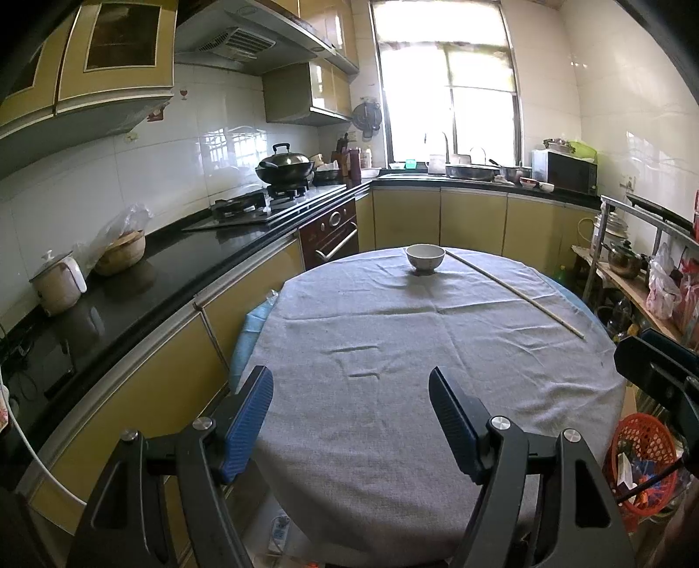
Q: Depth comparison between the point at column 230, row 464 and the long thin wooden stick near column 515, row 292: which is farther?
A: The long thin wooden stick near column 515, row 292 is more distant.
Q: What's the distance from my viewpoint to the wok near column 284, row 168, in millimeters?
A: It's 1124 mm away.
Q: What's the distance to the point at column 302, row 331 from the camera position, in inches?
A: Maybe 21.9 in.
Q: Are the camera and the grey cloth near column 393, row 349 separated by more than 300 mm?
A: Yes.
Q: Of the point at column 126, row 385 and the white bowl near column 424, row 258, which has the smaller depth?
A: The point at column 126, row 385, by the look of it.
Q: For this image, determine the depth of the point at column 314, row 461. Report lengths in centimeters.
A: Somewhere near 30.4 cm.
